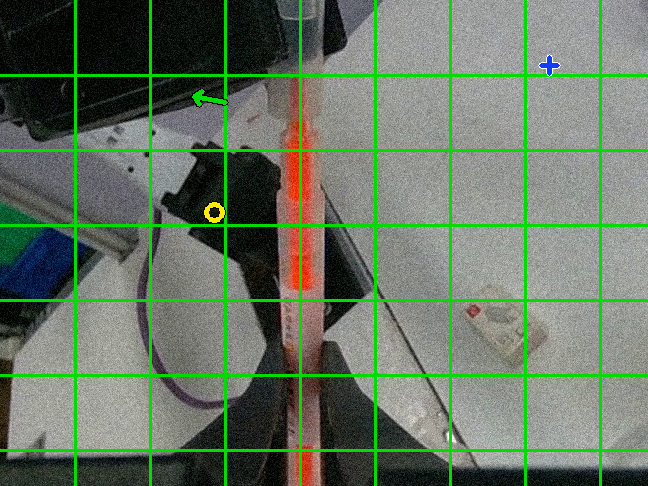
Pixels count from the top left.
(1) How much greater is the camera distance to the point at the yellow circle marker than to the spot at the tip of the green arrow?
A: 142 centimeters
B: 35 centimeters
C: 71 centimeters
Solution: B
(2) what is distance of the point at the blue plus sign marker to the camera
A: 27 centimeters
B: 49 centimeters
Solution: B
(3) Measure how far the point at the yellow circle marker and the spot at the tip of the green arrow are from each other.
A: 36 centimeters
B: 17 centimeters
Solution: A
